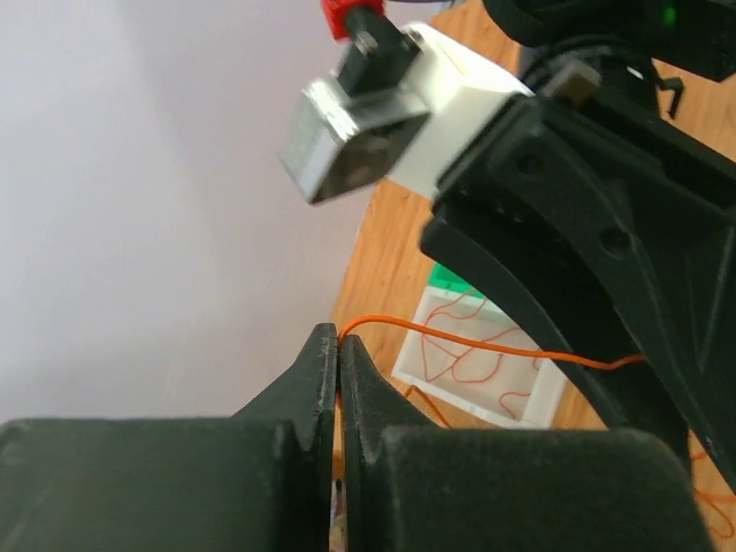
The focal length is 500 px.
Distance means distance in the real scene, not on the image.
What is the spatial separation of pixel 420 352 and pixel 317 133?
0.480m

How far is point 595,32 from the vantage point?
20.2 centimetres

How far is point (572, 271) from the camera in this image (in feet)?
0.590

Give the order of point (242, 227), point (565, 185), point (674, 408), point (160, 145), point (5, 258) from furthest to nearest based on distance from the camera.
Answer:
point (242, 227) → point (160, 145) → point (5, 258) → point (674, 408) → point (565, 185)

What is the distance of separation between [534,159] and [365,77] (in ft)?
0.181

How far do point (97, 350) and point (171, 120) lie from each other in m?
0.316

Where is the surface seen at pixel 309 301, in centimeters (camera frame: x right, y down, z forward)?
(-9.8, 4.3, 82.1)

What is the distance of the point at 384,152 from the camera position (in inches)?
6.73

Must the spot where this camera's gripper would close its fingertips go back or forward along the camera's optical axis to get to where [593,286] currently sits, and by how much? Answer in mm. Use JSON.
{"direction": "forward", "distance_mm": 30}

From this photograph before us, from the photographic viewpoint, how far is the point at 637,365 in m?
0.170

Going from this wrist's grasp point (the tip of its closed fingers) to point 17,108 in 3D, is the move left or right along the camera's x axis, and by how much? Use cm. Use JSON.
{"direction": "left", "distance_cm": 38.6}

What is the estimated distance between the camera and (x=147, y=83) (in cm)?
62.8

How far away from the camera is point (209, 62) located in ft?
2.238

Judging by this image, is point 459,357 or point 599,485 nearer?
point 599,485

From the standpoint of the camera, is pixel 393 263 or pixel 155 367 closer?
pixel 155 367

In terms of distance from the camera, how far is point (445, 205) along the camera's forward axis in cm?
17.9

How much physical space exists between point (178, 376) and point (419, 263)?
38.4 cm

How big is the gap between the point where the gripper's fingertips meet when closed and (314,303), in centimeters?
68.5

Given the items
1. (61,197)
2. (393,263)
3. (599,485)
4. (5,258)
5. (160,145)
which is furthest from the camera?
(393,263)

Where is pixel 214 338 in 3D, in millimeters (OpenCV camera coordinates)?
(-225, 91, 712)

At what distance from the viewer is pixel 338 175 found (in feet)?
0.543

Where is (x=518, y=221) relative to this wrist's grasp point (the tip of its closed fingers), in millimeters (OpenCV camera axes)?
(61, -39, 28)

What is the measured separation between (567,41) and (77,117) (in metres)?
0.577

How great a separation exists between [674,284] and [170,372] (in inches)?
25.56

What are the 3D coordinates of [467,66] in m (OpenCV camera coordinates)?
(0.032, -0.068, 0.162)

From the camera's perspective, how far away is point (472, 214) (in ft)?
0.589

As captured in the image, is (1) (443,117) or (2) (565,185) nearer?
(2) (565,185)
